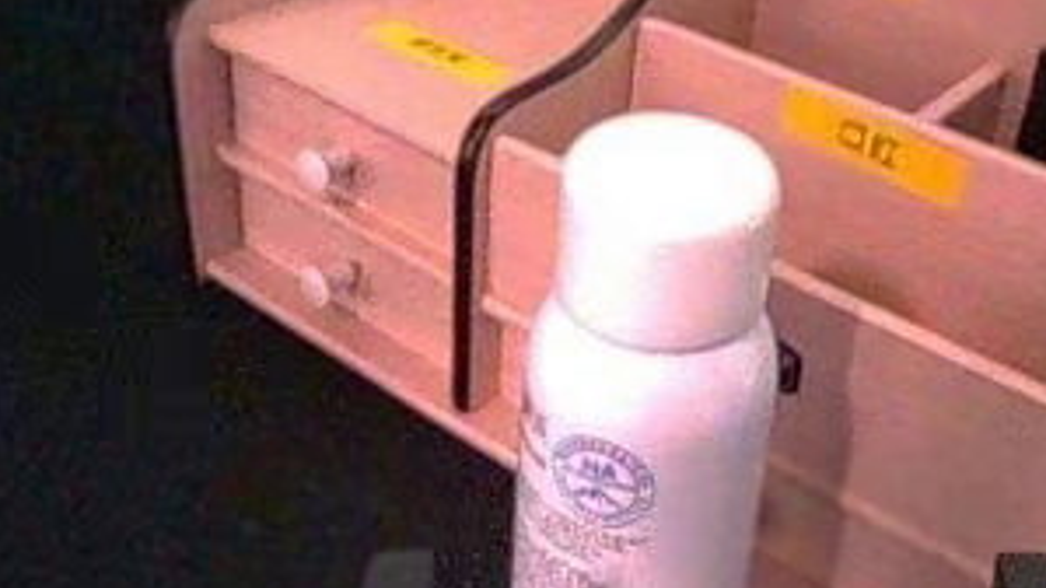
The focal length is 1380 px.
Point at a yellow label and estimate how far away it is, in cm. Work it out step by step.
Pixel: (855, 134)
Endpoints: (786, 102), (963, 186)
Size in the image = sqrt((963 - 786)**2 + (186 - 102)**2) = 196 px
True size ~ 4.9 cm
Distance = focal length * true size / size in the image = 1380 * 4.9 / 196 = 34.5 cm
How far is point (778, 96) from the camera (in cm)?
34.8
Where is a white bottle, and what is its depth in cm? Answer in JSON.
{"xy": [652, 337], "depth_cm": 21.6}
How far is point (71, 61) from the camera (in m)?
0.545
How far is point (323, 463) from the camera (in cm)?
36.0
